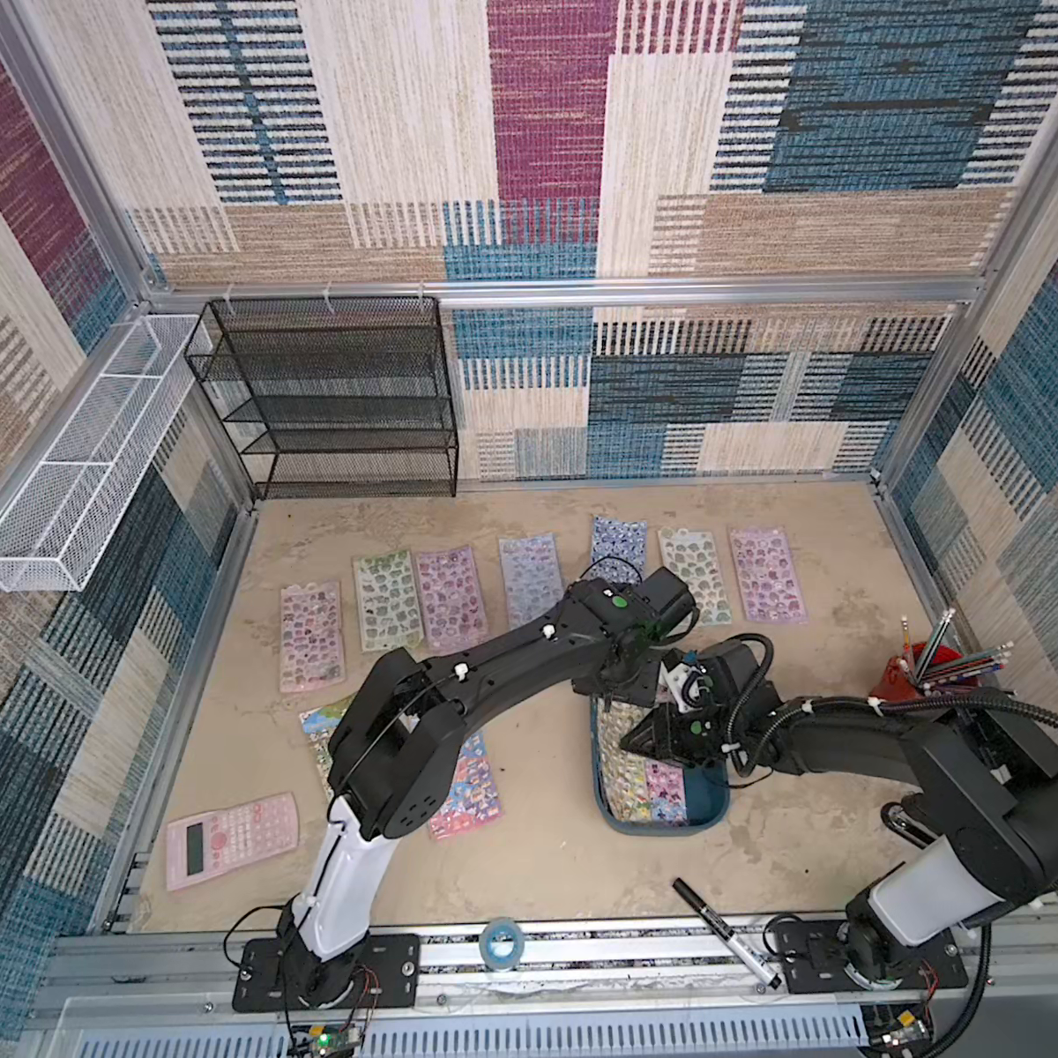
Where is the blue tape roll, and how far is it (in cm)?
(501, 942), 77.9 cm
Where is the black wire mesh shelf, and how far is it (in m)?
(316, 395), 1.120 m
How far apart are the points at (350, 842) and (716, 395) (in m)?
0.90
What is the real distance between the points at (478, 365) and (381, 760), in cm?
72.4
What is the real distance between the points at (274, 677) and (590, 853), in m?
0.52
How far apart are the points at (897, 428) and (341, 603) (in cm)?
100.4
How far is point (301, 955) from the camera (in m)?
0.63
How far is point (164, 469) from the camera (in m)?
1.01
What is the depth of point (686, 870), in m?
0.82
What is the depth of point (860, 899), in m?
0.67
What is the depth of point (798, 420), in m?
1.18
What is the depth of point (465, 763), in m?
0.90
